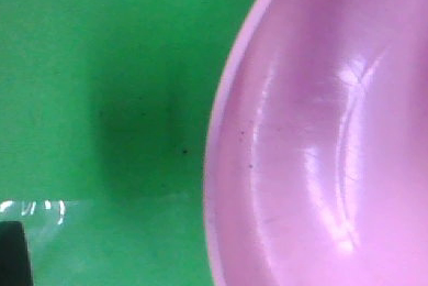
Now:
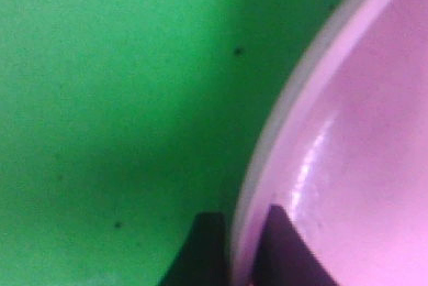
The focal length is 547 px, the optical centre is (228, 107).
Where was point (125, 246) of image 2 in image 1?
[193, 164]
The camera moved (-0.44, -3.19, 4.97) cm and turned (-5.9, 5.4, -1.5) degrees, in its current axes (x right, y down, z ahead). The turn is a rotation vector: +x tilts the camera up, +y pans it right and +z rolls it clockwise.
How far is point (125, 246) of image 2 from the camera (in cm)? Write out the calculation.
Match in image 1: (193, 164)
Lens distortion: small
Corrected for the turn = (193, 164) rotated by (5.9, -5.4, 1.5) degrees = (140, 106)
Disparity in y = 106 − 246 = -140 px
Pixels from centre = 106 − 107 = -1 px
Depth = (focal length × move down − pixels from centre × move ahead) ÷ disparity = (547 × (-3.19) − (-1) × 4.97) ÷ (-140) = (-1744.93 − (-4.97)) ÷ (-140) = -1739.96 ÷ (-140) = 12.4 cm
